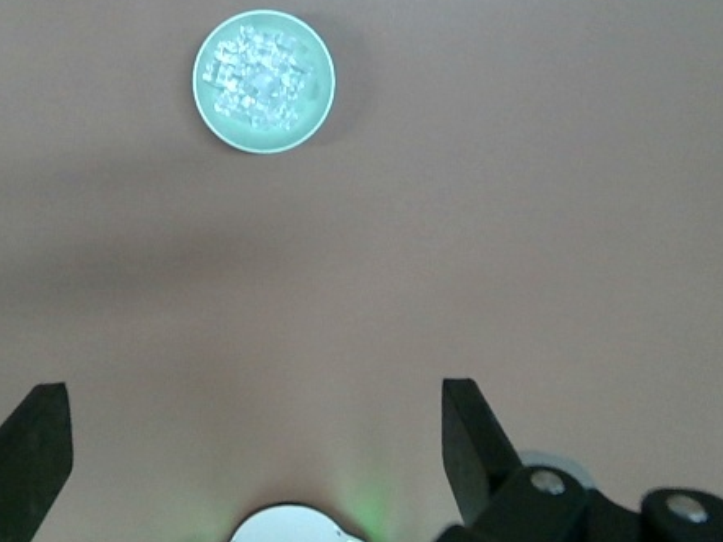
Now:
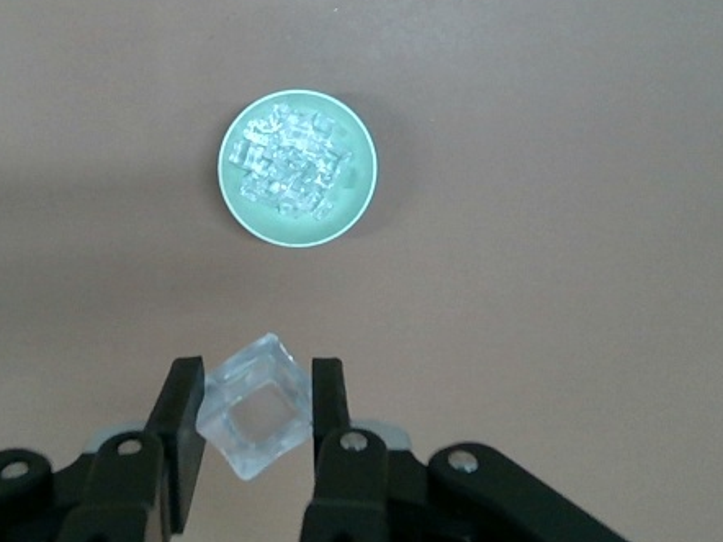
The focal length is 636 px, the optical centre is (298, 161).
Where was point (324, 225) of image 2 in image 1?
[292, 133]
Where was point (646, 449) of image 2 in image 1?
[586, 320]
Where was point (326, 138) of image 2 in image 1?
[289, 55]
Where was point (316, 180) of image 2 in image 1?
[282, 94]
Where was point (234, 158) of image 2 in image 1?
[207, 77]
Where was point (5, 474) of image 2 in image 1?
on the gripper
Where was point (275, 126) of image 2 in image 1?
[242, 46]
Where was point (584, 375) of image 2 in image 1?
[529, 258]
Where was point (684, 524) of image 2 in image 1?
[619, 383]
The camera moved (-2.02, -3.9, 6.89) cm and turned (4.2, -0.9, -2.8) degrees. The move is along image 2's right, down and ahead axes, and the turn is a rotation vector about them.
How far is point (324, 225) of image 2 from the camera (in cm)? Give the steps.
In image 1: (292, 133)
Lens distortion: small
With the camera's turn undone = (292, 133) rotated by (-4.2, 0.9, 2.8) degrees = (302, 180)
Disparity in y = 180 - 225 = -45 px
Pixels from centre = 180 - 161 = 19 px
Depth = (focal length · move down - pixels from centre · move ahead) / disparity = (636 · (-3.9) - 19 · 6.89) / (-45) = (-2480.4 - 130.91) / (-45) = -2611.31 / (-45) = 58.0 cm
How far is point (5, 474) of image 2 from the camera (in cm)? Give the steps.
In image 1: it moves with the camera, so can't triangulate
Depth by eye ≈ 10.6 cm
